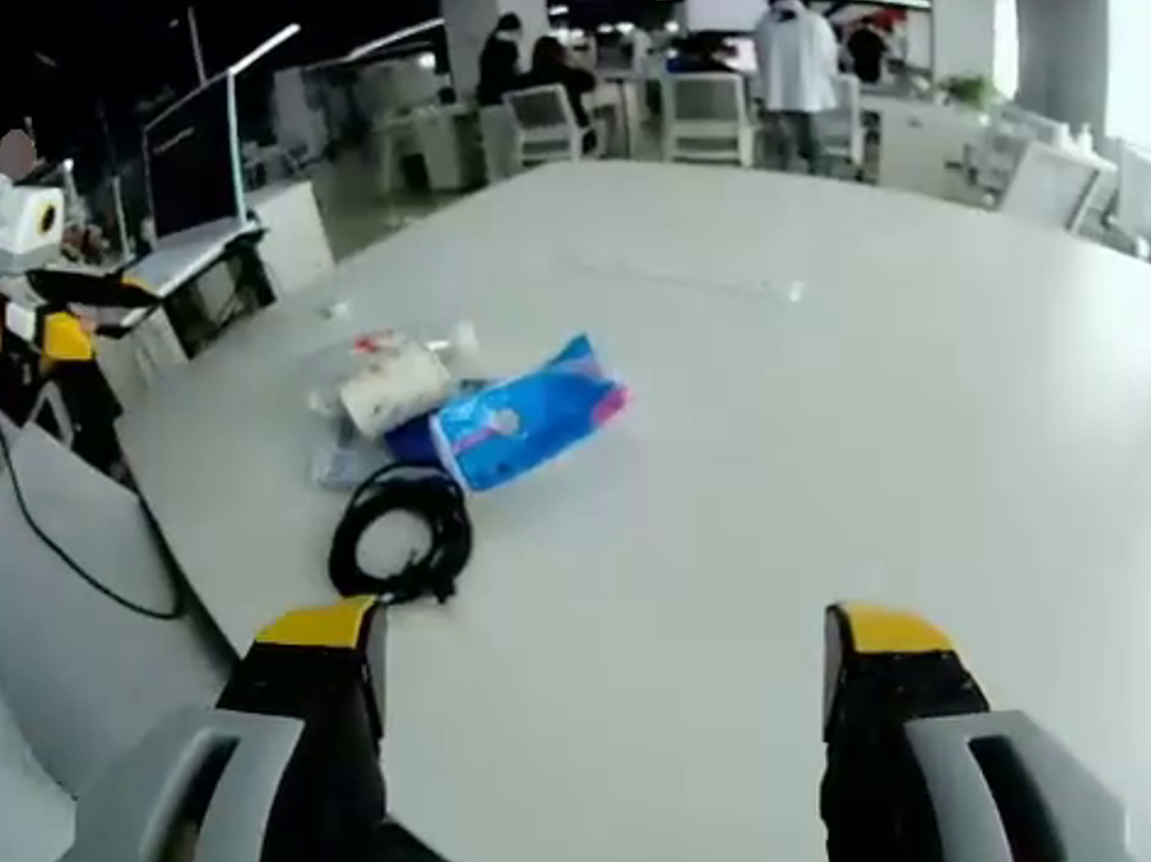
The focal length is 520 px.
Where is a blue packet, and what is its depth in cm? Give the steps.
Position in the image: (511, 426)
Endpoints: (440, 461), (605, 377)
Apparent span = sqrt((605 - 440)**2 + (461 - 377)**2) = 185 px
Physical span ~ 13.3 cm
Distance from the camera = focal length * physical span / apparent span = 520 * 13.3 / 185 = 37.4 cm
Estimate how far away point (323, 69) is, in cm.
376.9
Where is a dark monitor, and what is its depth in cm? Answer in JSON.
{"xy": [191, 140], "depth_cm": 56.4}
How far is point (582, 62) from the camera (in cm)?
304.3
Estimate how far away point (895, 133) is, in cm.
239.4
